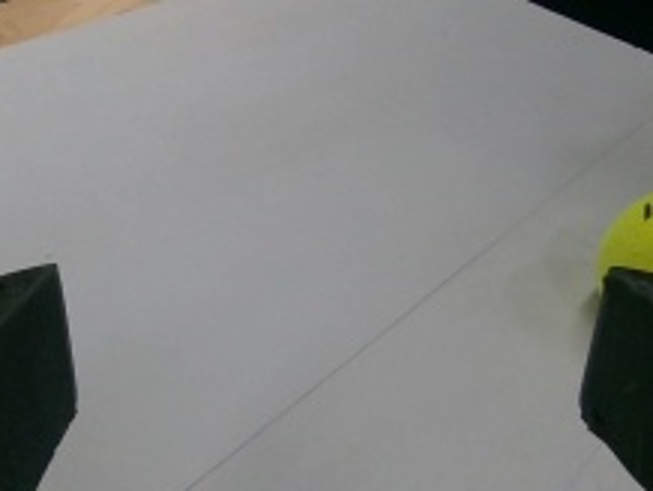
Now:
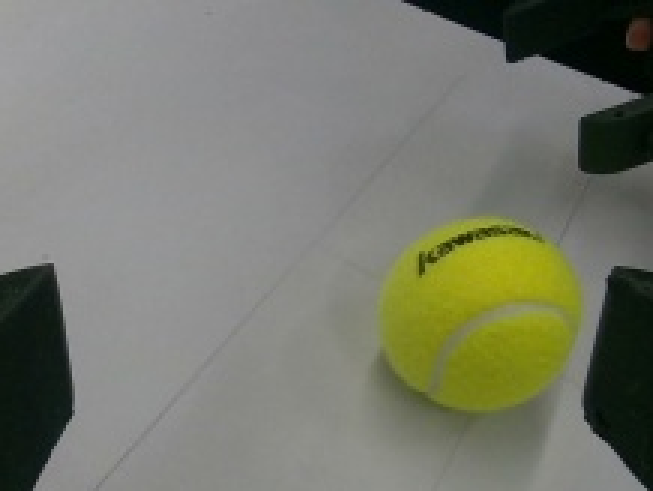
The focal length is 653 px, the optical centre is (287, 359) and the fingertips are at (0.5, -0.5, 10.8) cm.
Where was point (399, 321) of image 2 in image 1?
[624, 254]
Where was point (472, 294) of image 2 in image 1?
out of view
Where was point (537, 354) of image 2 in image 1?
out of view
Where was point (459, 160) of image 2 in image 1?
out of view
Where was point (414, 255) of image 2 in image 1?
[640, 207]
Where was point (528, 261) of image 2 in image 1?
out of view
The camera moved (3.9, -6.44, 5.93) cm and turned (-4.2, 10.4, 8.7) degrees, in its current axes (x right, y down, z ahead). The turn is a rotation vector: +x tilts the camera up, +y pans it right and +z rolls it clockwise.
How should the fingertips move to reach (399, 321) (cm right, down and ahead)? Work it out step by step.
Match in image 1: (624, 254)
Lens distortion: small
With the camera's turn undone = (624, 254) rotated by (4.2, -10.4, -8.7) degrees = (468, 175)
Parallax in y = 175 - 321 = -146 px
Pixels from centre = 175 - 359 = -184 px
Depth = (focal length * move down - pixels from centre * move ahead) / parallax = (653 * (-6.44) - (-184) * 5.93) / (-146) = (-4205.32 - (-1091.12)) / (-146) = -3114.2 / (-146) = 21.3 cm
Right of the camera = (x - centre x) * depth / focal length = (399 - 287) * 21.3 / 653 = 3.7 cm
Down from the camera = (y - centre y) * depth / focal length = (321 - 359) * 21.3 / 653 = -1.2 cm
Offset = (right, down, depth) - fingertips = (3.7, -1.2, 21.3) - (0.5, -0.5, 10.8) = (3.2, -0.7, 10.5) cm
Is that point where the fingertips would close? no
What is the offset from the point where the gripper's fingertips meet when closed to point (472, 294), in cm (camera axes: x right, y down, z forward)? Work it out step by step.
Match in image 1: out of view, so can't triangulate
Depth ≈ 19.7 cm
Right of the camera = (x - centre x) * depth / focal length = (472 - 287) * 19.7 / 653 = 5.6 cm
Down from the camera = (y - centre y) * depth / focal length = (294 - 359) * 19.7 / 653 = -2.0 cm
Offset = (right, down, depth) - fingertips = (5.6, -2.0, 19.7) - (0.5, -0.5, 10.8) = (5.1, -1.5, 8.9) cm
Is that point where the fingertips would close? no
